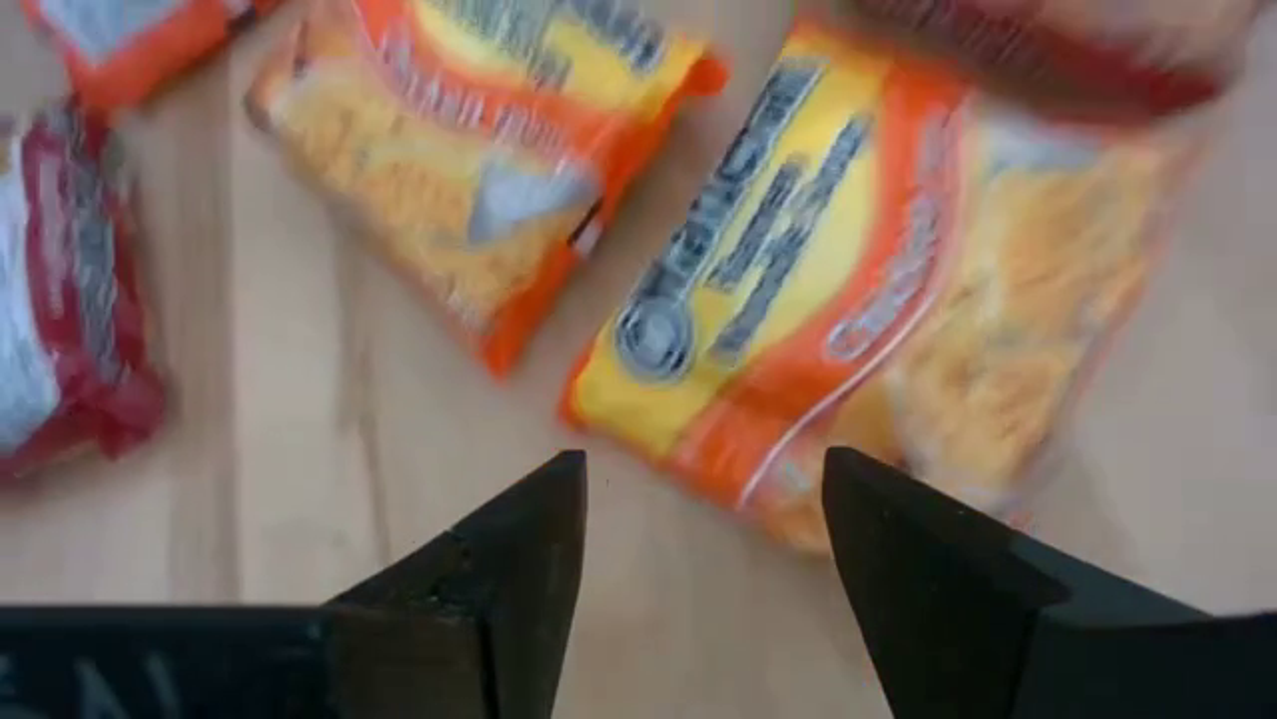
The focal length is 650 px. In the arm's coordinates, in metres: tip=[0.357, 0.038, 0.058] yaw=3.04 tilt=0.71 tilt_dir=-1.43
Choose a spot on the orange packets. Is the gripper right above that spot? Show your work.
Orange packets: pixel (481, 170)
Going straight down, the gripper lands at: (728, 505)
Offset right in the image ≈ -0.064 m
Offset up in the image ≈ 0.092 m
Image right, in the arm's axes = (cos(yaw), sin(yaw)) = (cos(3.04), sin(3.04)) = (-0.995, 0.101)
Image up, in the arm's axes = (-sin(yaw), cos(yaw)) = (-0.101, -0.995)
Move = offset right × image right + offset up × image up = -0.064 × (-0.995, 0.101) + 0.092 × (-0.101, -0.995) = (0.054, -0.098) m
New position = tip + move = (0.357, 0.038) + (0.054, -0.098) = (0.411, -0.060) m
Distance to move = √(0.054² + (-0.098)²) = 0.112 m
Lined up (within 0.02 m)? 0.112 ≥ 0.02, so no
